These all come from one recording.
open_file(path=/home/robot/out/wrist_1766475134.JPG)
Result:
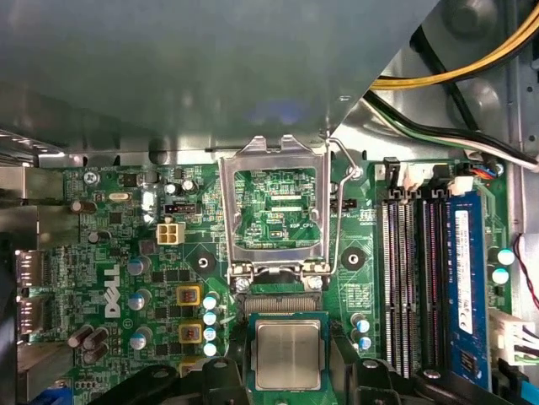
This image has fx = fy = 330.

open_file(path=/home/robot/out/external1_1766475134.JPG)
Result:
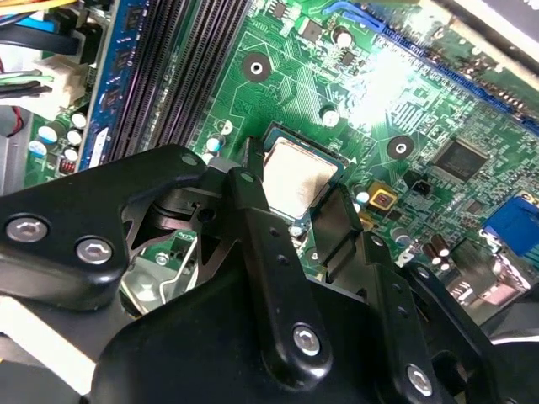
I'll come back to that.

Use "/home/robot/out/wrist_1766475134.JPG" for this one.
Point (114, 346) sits 166 millimeters from the camera.
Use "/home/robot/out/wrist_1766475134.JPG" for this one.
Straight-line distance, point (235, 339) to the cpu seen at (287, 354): 27 millimeters.
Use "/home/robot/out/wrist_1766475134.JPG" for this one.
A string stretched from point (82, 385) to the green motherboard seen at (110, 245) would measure 71 millimeters.
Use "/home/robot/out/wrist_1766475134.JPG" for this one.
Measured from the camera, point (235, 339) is 141 millimeters away.
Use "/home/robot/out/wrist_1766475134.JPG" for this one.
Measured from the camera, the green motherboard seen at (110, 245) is 167 millimeters away.
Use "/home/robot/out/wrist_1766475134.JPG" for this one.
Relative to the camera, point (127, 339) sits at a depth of 166 millimeters.
